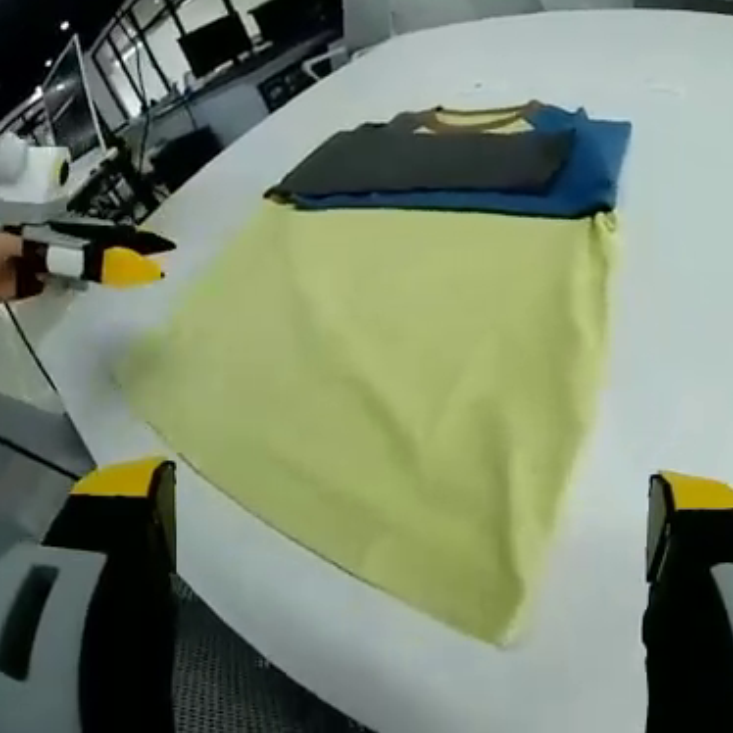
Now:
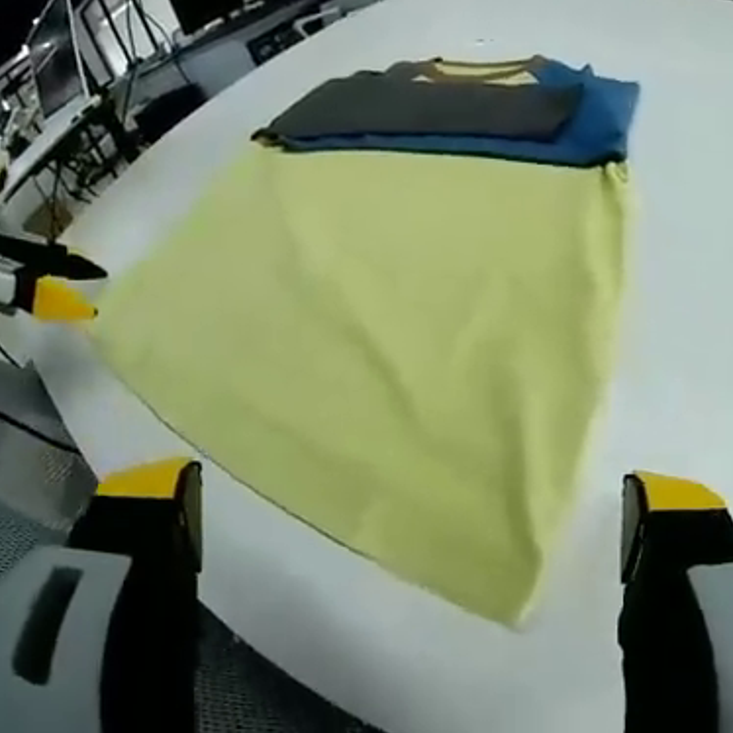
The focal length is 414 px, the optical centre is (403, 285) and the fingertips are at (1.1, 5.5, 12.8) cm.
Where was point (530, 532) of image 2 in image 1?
[514, 564]
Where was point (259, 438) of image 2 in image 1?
[276, 480]
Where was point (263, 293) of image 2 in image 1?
[278, 349]
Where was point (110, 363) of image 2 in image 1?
[140, 410]
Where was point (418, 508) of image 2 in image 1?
[417, 542]
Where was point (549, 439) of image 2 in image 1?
[534, 481]
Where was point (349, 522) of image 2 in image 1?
[356, 554]
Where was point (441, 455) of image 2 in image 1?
[437, 496]
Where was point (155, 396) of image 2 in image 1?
[182, 443]
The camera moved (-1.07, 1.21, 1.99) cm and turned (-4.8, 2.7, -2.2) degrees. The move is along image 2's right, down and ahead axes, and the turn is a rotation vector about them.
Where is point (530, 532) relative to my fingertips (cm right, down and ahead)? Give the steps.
Same point in image 1: (514, 564)
Lens distortion: large, but it has little effect on this depth
Without the rotation = (514, 564) rotated by (4.8, -2.7, 2.2) degrees = (479, 517)
Shift in x = 479 - 530 = -51 px
Pixels from centre = 479 - 403 = 76 px
Depth = (focal length * move right - pixels from centre * move ahead) / shift = (414 * (-1.07) - 76 * 1.99) / (-51) = (-442.98 - 151.24) / (-51) = -594.22 / (-51) = 11.7 cm
Right of the camera: about 4.3 cm
Down from the camera: about 8.3 cm
Offset = (right, down, depth) - fingertips = (4.3, 8.3, 11.7) - (1.1, 5.5, 12.8) = (3.2, 2.8, -1.1) cm
Between the fingers? no
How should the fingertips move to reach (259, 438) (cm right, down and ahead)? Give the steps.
Same point in image 1: (276, 480)
Lens distortion: too large to triangulate
Depth by eye: about 16.8 cm
Right of the camera: about -6.4 cm
Down from the camera: about 6.8 cm
Offset = (right, down, depth) - fingertips = (-6.4, 6.8, 16.8) - (1.1, 5.5, 12.8) = (-7.5, 1.3, 4.0) cm
Between the fingers? no
